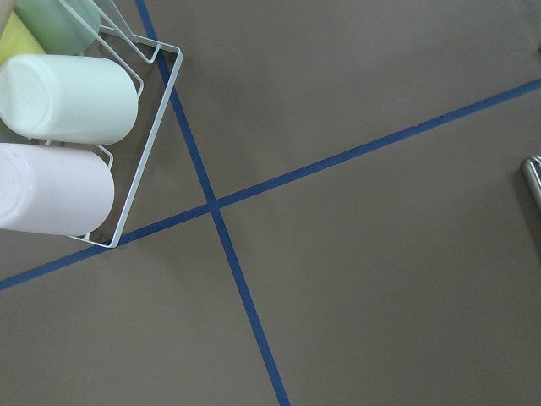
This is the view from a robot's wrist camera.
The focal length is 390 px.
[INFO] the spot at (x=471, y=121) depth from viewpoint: 16.7 inches
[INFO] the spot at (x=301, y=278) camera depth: 16.0 inches
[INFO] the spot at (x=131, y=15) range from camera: 17.6 inches
